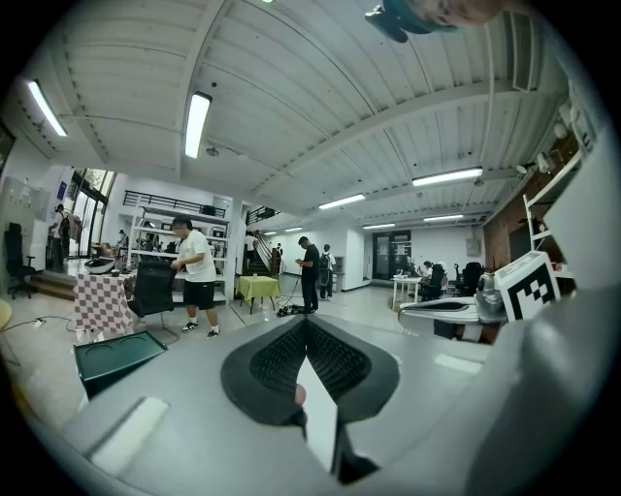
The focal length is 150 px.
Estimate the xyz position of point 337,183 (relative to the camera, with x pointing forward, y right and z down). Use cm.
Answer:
(327.5, 71.9, -149.4)

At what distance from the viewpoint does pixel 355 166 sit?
254.8 centimetres

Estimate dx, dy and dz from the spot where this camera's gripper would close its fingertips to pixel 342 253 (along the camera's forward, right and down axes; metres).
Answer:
(5.249, 1.303, 0.207)

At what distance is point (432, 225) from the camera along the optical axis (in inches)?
205.52

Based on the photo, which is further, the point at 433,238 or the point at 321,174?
the point at 433,238

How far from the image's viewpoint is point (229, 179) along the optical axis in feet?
10.507

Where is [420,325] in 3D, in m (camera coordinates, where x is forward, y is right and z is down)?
(0.132, 0.131, 0.092)

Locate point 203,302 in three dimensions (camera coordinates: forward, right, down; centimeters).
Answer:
(154.5, -129.5, 70.9)

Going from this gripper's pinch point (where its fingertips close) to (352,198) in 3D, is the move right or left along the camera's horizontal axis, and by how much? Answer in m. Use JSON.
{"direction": "right", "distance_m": 0.985}

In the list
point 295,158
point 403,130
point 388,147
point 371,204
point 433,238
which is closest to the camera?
point 403,130

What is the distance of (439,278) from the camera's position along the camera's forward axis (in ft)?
10.431

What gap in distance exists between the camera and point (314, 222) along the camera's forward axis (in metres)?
6.302

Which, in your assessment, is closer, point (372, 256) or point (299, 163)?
point (299, 163)

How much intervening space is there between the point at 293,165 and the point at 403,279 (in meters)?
3.556

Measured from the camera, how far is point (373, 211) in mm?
4930

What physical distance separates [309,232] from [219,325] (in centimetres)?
508.4

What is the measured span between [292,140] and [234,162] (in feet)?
4.350

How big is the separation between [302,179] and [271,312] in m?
3.019

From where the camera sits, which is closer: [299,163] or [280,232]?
[299,163]

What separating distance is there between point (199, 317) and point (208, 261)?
50.43 inches

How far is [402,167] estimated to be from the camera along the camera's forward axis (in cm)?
233.0

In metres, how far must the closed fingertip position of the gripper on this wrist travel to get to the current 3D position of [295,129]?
2.415

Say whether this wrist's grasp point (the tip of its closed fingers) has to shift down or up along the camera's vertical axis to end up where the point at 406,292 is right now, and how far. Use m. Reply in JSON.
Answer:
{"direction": "down", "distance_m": 1.662}

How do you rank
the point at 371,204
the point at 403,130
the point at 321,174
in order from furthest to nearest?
the point at 371,204 → the point at 321,174 → the point at 403,130

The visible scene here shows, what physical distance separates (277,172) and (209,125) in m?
1.625

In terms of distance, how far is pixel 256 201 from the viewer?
158.47 inches

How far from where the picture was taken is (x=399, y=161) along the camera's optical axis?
2182 millimetres
